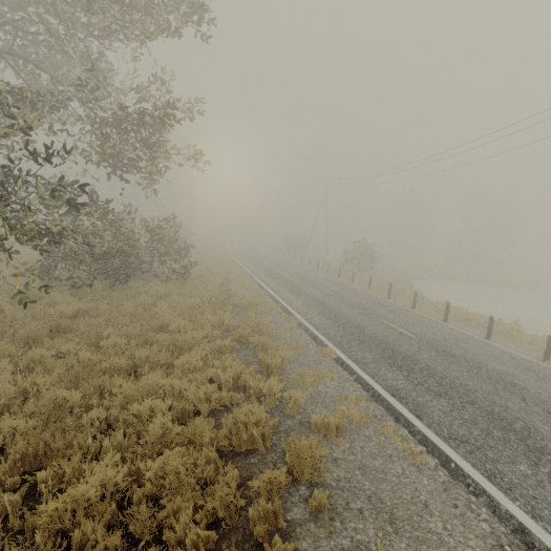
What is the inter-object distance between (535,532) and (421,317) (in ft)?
41.0

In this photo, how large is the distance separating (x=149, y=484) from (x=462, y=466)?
15.5 feet

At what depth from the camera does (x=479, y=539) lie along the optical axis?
415cm

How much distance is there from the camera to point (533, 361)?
11072 mm

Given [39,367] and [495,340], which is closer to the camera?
[39,367]

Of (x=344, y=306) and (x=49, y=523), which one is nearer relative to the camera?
(x=49, y=523)

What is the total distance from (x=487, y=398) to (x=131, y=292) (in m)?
13.0

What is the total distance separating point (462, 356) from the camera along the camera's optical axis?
34.3ft

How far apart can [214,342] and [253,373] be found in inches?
117

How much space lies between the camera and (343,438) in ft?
19.9

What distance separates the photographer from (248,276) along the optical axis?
76.6ft

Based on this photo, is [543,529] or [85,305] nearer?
[543,529]

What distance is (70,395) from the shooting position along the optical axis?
613 cm

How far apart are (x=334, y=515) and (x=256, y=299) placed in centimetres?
1007

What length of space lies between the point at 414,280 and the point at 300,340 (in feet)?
97.5

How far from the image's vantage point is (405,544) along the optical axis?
403cm

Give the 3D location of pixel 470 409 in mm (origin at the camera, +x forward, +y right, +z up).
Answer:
(7046, 4255, -2922)

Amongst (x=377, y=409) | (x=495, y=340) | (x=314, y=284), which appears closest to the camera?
(x=377, y=409)

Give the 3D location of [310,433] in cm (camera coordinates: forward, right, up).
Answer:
(610, 65, -288)

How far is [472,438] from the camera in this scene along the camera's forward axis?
19.8ft

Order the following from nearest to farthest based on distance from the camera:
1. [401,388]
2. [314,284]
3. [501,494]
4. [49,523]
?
1. [49,523]
2. [501,494]
3. [401,388]
4. [314,284]

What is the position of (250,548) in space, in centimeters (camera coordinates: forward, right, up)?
(393, -27, -314)

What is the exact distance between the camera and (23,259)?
18948 mm
